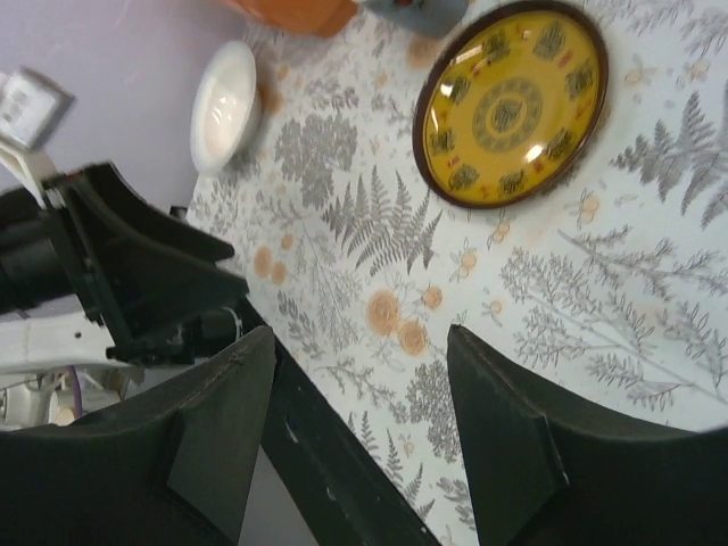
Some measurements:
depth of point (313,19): 45.9 cm
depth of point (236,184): 62.3 cm
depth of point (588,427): 6.7 cm
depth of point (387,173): 41.4 cm
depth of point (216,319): 54.3 cm
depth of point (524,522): 7.8 cm
